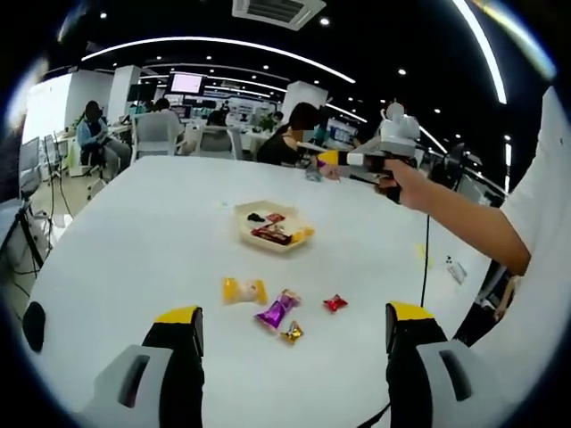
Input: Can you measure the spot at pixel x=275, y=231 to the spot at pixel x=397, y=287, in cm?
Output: 34.1 cm.
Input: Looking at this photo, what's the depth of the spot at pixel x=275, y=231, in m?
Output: 0.461 m.
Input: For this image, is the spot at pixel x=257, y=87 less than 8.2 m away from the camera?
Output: Yes.
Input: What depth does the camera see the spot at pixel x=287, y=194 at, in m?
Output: 0.748 m.
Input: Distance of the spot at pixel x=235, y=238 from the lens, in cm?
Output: 42.5 cm.
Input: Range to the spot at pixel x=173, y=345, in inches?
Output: 2.3 in.
